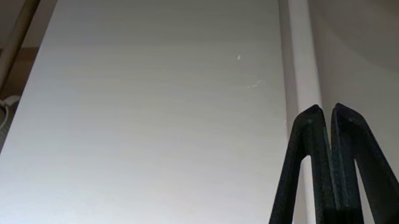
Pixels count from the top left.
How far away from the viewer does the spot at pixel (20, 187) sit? 32.2 cm
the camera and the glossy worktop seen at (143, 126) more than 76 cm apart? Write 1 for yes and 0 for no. 0
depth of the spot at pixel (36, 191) 31.8 cm
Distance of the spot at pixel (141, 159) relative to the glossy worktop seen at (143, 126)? 3.1 cm
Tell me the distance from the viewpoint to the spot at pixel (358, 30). 42.3 cm
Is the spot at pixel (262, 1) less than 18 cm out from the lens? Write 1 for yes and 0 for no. 0
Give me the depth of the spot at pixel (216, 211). 28.8 cm
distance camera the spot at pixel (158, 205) 29.8 cm
